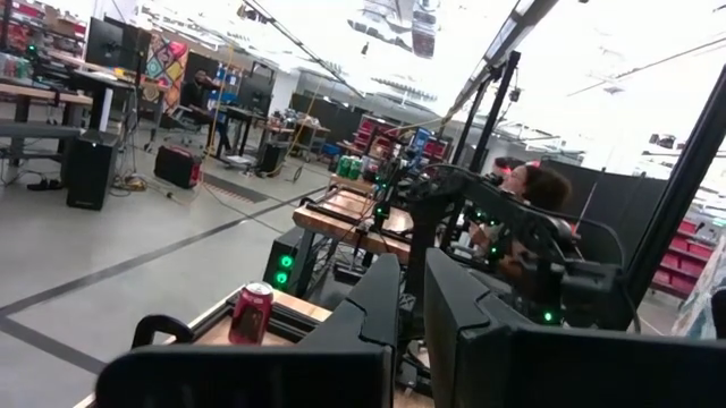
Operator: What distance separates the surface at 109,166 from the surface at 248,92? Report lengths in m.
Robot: They're about 2.777 metres apart.
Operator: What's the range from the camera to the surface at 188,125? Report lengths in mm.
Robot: Roughly 5322 millimetres from the viewpoint.
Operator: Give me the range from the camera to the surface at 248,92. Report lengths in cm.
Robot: It's 541.7 centimetres away.
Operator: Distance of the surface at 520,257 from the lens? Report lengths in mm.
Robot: Depth: 580 millimetres.
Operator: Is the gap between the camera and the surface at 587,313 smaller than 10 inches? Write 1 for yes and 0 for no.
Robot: 0
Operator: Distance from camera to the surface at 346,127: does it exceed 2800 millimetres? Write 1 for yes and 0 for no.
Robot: 1
